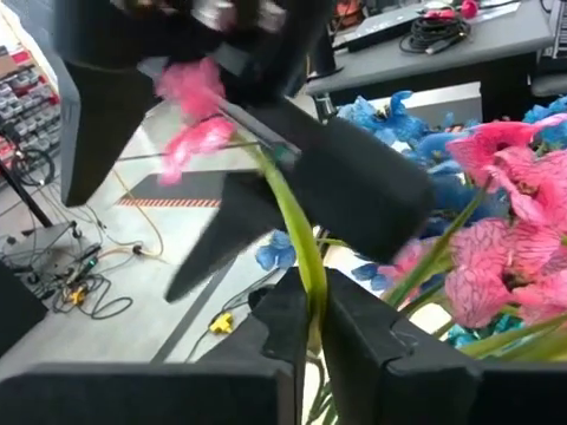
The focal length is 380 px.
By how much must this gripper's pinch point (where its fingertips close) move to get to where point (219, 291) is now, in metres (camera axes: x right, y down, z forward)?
(-0.336, 0.379, 1.828)

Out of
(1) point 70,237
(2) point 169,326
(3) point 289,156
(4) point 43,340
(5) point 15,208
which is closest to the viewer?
(3) point 289,156

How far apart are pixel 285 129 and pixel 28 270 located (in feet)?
10.28

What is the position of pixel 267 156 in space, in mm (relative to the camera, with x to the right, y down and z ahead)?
(-5, -16, 110)

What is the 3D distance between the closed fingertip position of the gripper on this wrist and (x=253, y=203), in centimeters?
3.1

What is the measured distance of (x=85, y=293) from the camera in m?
2.31

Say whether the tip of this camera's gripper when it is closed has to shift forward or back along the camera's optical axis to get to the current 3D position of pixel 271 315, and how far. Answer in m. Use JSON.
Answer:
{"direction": "back", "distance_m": 0.035}

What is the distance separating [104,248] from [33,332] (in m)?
0.71

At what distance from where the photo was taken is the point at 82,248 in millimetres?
2783

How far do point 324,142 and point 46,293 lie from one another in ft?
9.40

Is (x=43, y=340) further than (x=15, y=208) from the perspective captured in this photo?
No

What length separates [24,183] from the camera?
9.492 ft

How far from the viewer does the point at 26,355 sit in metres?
1.99

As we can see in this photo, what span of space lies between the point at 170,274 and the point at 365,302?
84.66 inches

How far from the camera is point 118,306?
2.09 meters

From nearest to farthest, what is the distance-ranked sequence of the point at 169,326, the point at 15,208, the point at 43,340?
the point at 169,326 < the point at 43,340 < the point at 15,208

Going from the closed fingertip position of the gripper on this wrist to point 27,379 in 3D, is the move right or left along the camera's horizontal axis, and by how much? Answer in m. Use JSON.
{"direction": "left", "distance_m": 0.033}

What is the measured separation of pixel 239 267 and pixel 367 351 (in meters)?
2.00

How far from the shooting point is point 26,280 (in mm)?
2580

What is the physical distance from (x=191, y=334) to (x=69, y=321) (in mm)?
873

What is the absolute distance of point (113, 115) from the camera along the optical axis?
0.550 feet

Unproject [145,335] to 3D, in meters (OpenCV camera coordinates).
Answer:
(-0.671, 0.602, 1.844)

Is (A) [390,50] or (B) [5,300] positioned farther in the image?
(B) [5,300]

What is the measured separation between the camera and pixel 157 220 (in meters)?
2.74

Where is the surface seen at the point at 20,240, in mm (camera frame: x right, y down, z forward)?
(-2170, 229, 3102)

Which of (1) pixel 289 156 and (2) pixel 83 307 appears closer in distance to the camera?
(1) pixel 289 156

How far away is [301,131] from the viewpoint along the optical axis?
4.24 inches
